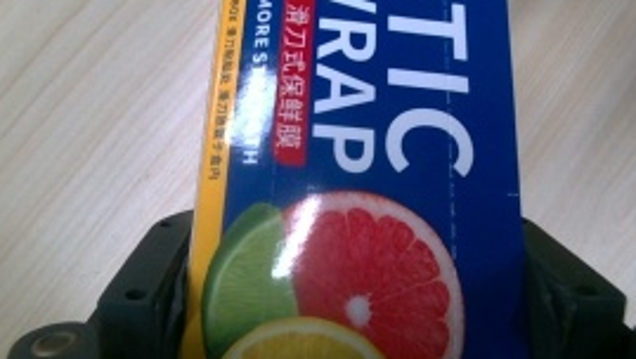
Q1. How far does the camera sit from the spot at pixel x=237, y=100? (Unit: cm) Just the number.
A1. 9.0

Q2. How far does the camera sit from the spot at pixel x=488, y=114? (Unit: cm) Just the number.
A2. 9.5

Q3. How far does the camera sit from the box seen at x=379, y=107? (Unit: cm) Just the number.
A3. 9.2

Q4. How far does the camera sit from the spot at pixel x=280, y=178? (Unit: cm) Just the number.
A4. 8.5

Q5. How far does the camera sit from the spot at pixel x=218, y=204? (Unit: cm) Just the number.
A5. 8.4

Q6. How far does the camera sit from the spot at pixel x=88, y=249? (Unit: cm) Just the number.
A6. 25.0

